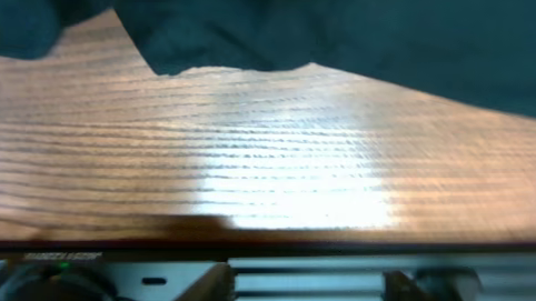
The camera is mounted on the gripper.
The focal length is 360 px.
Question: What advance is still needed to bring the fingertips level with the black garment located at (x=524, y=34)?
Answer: Approximately 149 millimetres.

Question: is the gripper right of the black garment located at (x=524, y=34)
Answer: No.

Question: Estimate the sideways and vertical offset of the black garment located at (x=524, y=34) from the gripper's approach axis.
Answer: Right by 125 millimetres; up by 44 millimetres.

